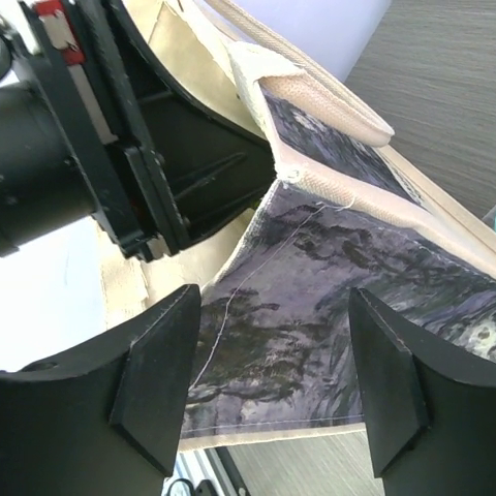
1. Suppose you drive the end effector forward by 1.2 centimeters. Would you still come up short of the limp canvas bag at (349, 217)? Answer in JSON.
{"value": true}
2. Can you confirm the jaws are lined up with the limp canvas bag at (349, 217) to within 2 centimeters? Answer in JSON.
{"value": false}
